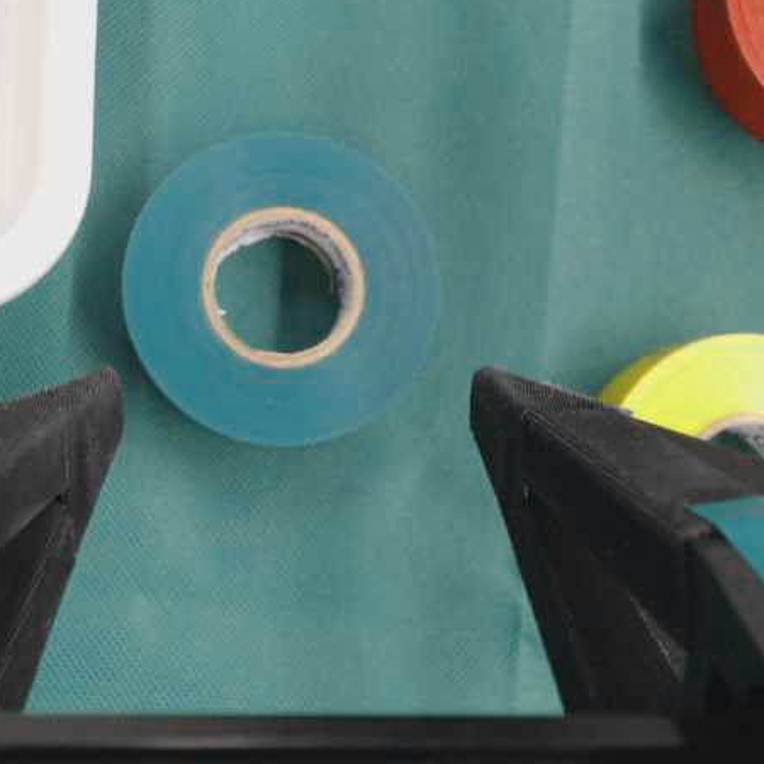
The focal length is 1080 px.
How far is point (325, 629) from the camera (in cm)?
25.7
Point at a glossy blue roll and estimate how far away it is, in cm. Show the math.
Position in the image: (255, 403)
Edge pixels: (123, 290), (437, 290)
Size in pixels = 437 - 123 = 314 px
True size ≈ 7.2 cm
Depth = focal length · true size / size in pixels = 1080 · 7.2 / 314 = 24.8 cm
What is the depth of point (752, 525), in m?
0.093
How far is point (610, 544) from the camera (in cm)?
10.9
